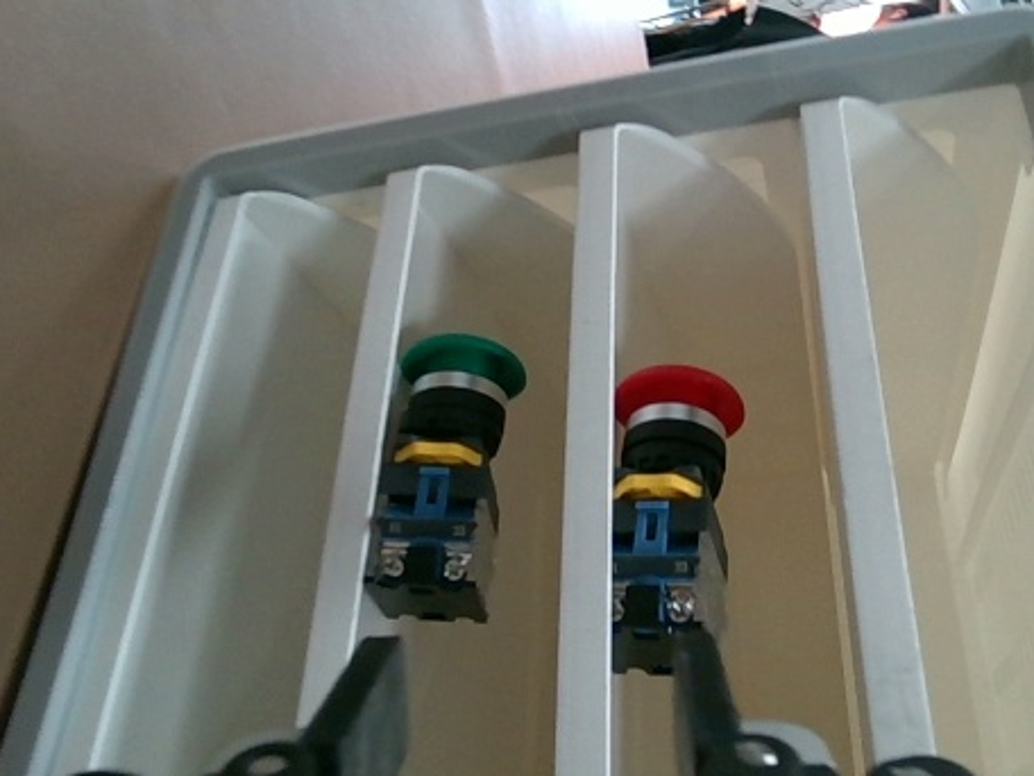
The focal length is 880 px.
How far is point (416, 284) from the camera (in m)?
0.276
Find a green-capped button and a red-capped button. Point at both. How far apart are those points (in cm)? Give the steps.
Green-capped button: at (456, 473), depth ~ 23.7 cm
Red-capped button: at (676, 495), depth ~ 22.0 cm
Difference across the image ~ 5.8 cm
Depth difference = 23.7 - 22.0 = 1.7 cm
Straight-line distance = sqrt(difference across the image**2 + depth difference**2) = sqrt(5.8**2 + 1.7**2) = 6.0 cm
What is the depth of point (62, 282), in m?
0.252
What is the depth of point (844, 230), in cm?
23.6
